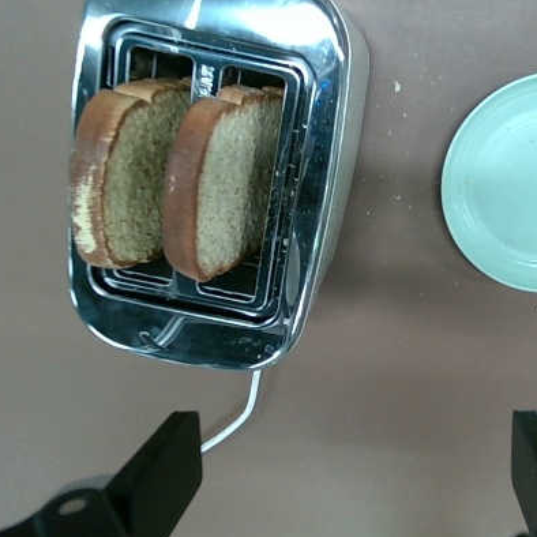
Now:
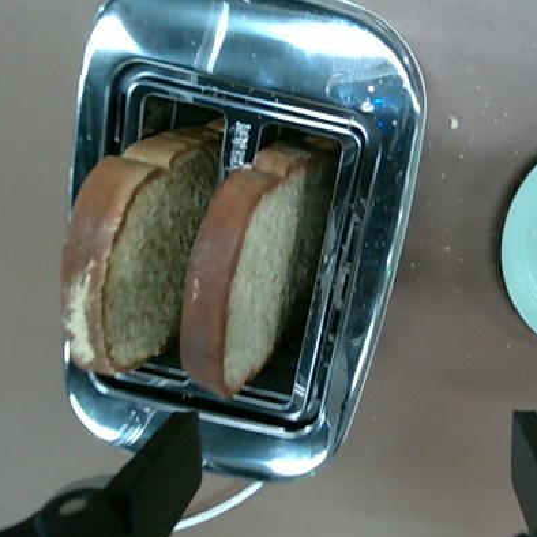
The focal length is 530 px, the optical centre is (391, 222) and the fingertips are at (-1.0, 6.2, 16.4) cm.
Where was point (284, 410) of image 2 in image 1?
[248, 304]
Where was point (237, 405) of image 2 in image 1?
[212, 303]
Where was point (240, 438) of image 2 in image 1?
[215, 331]
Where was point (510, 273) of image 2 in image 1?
[451, 216]
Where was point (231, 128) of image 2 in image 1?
[198, 70]
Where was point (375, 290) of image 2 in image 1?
[318, 199]
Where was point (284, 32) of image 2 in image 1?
out of view
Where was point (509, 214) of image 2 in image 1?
[446, 162]
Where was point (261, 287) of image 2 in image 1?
[225, 193]
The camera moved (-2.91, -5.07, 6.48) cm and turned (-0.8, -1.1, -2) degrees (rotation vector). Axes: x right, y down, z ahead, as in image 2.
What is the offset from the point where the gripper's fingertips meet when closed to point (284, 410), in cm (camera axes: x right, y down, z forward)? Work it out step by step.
In image 1: (248, 304)
Lens distortion: small
Without the rotation = (248, 304) rotated by (0.8, 1.1, 2) degrees = (257, 291)
Parallax in y = 291 - 410 = -119 px
Pixels from centre = 291 - 222 = 69 px
Depth = (focal length × move down - pixels from centre × move ahead) / parallax = (530 × (-5.07) - 69 × 6.48) / (-119) = (-2687.1 - 447.12) / (-119) = -3134.22 / (-119) = 26.3 cm
Right of the camera ≈ -5.4 cm
Down from the camera ≈ 9.5 cm
Offset = (right, down, depth) - fingertips = (-5.4, 9.5, 26.3) - (-1.0, 6.2, 16.4) = (-4.4, 3.3, 9.9) cm
If I closed now, would that point be between the fingertips? no
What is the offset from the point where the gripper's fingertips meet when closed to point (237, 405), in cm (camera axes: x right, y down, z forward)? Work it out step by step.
In image 1: (212, 303)
Lens distortion: small
Without the rotation = (212, 303) rotated by (0.8, 1.1, 2) degrees = (221, 289)
Parallax in y = 289 - 405 = -116 px
Pixels from centre = 289 - 222 = 67 px
Depth = (focal length × move down - pixels from centre × move ahead) / parallax = (530 × (-5.07) - 67 × 6.48) / (-116) = (-2687.1 - 434.16) / (-116) = -3121.26 / (-116) = 26.9 cm
Right of the camera = (x - centre x) × depth / focal length = (237 - 391) × 26.9 / 530 = -7.8 cm
Down from the camera = (y - centre y) × depth / focal length = (405 - 222) × 26.9 / 530 = 9.3 cm
Offset = (right, down, depth) - fingertips = (-7.8, 9.3, 26.9) - (-1.0, 6.2, 16.4) = (-6.8, 3.1, 10.5) cm
If I closed now, would that point be between the fingertips? no
